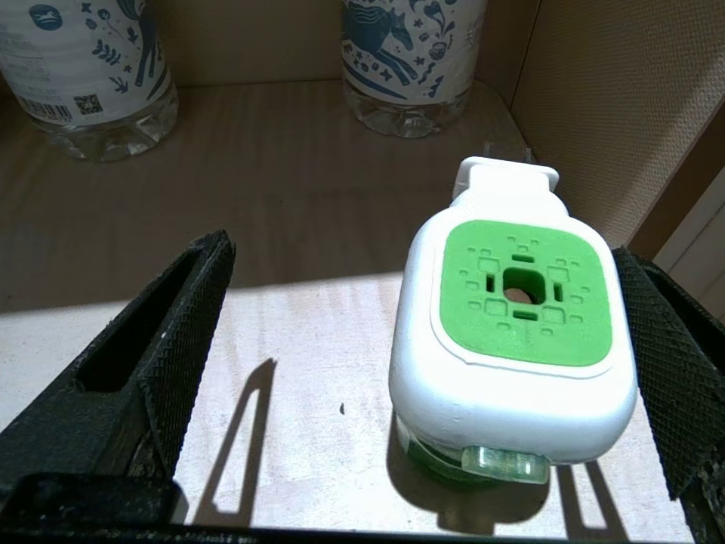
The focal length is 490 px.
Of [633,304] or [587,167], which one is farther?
[587,167]

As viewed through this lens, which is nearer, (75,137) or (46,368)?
(46,368)

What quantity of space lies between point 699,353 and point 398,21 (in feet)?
0.571

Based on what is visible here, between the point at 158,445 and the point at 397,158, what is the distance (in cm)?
19.4

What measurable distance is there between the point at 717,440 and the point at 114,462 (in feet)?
0.293

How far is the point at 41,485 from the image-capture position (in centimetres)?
5.8

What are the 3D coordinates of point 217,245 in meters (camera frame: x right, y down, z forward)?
(-0.031, -0.006, 0.104)

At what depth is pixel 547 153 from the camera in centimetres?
23.3

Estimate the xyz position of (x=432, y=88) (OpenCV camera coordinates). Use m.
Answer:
(0.033, -0.086, 0.226)

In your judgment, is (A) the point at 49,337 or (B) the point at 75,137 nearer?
(A) the point at 49,337

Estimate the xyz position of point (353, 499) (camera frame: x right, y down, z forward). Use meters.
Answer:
(-0.003, 0.067, 0.143)

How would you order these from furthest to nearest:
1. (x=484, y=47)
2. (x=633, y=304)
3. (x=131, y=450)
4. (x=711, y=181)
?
(x=484, y=47), (x=711, y=181), (x=633, y=304), (x=131, y=450)

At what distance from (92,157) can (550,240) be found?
0.744 feet

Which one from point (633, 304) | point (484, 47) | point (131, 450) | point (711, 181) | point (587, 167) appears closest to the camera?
point (131, 450)

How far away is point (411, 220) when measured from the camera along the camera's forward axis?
0.711ft

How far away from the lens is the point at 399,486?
0.146 m

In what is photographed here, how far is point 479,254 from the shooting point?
0.088 m

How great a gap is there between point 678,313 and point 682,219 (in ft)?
0.318

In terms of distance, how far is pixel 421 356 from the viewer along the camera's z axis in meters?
0.082

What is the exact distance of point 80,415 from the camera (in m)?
0.067

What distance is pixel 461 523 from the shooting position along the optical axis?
5.47 inches

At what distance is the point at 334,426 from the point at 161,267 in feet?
0.323

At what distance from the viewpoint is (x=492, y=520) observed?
0.139 meters
